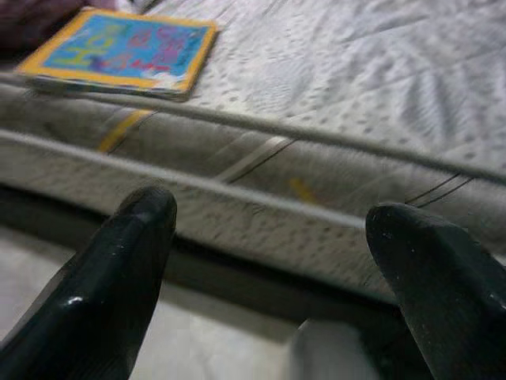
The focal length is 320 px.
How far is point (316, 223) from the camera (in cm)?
32.2
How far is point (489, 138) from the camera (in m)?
0.281
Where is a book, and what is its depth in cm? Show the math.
Position in the image: (118, 52)
Edge pixels: (44, 44), (205, 60)
Size in the image = sqrt((205 - 44)**2 + (60 - 44)**2) = 162 px
Real size ~ 19.4 cm
Distance = focal length * real size / size in the image = 320 * 19.4 / 162 = 38.3 cm
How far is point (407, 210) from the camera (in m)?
0.087
